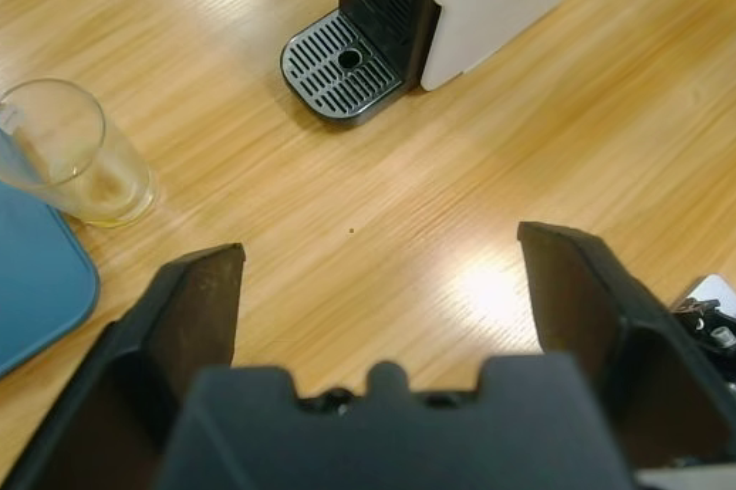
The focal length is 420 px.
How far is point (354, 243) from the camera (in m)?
0.34
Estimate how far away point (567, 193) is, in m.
0.36
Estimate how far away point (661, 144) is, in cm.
37.9
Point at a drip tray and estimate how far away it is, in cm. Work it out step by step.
Pixel: (338, 73)
Edges: (303, 31), (370, 112)
Size in pixels = √((370 - 303)² + (112 - 31)²) = 105 px
Real size ≈ 8.5 cm
Distance from the camera = focal length · real size / size in pixels = 420 · 8.5 / 105 = 34.0 cm
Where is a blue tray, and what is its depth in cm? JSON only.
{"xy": [3, 279], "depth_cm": 30.6}
